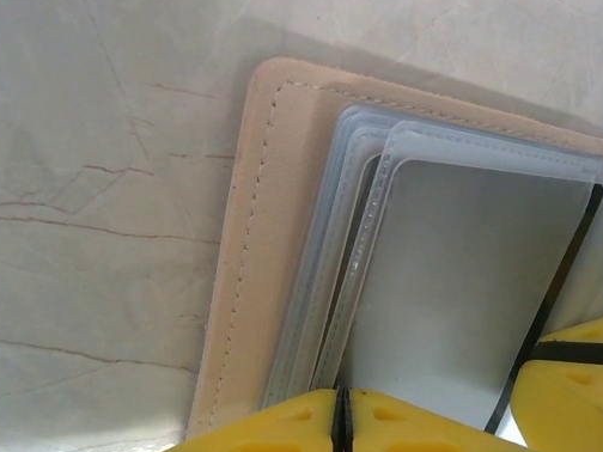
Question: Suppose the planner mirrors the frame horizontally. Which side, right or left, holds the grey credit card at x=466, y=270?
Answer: Left.

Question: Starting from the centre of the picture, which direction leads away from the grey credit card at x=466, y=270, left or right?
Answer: Left.

